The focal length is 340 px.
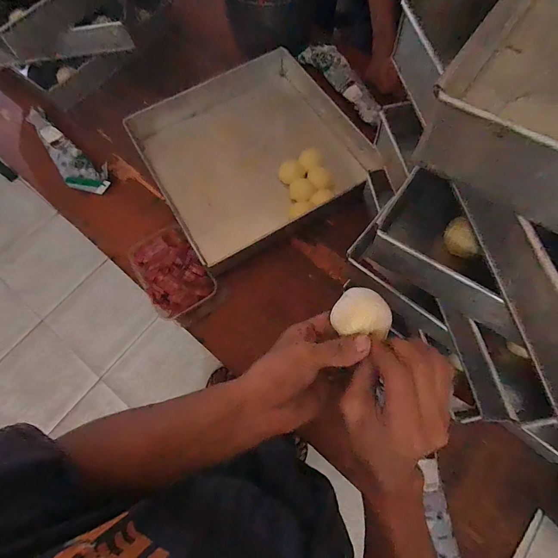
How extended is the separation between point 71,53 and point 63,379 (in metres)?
1.238

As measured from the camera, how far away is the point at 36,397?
1.414 meters

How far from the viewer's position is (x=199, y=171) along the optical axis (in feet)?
2.471

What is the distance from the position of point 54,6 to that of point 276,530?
1032mm

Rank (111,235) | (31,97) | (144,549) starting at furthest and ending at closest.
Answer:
(31,97), (111,235), (144,549)

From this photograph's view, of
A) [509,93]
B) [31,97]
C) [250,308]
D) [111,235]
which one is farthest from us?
[31,97]

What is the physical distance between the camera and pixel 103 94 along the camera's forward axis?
0.823 m

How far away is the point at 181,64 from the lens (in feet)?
3.298

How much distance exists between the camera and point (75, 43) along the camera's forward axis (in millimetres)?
790

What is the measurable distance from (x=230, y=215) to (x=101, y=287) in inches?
44.11

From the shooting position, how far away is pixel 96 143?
818mm

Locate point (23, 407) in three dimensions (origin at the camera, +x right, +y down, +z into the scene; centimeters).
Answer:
(-106.0, 53.5, 139.3)

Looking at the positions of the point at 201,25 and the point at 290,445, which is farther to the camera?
the point at 201,25

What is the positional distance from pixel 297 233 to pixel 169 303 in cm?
26.9

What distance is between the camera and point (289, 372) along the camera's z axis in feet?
0.837

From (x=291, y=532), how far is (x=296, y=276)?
39.6cm

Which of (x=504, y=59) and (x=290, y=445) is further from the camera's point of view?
(x=290, y=445)

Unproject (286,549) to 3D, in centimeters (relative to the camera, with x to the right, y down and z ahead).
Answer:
(0.7, 26.1, 32.4)

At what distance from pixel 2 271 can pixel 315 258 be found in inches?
68.75

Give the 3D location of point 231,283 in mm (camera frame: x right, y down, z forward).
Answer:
(-87, 9, 613)

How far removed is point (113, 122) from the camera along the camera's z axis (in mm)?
807

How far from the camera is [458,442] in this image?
539 mm

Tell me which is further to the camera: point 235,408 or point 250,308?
point 250,308
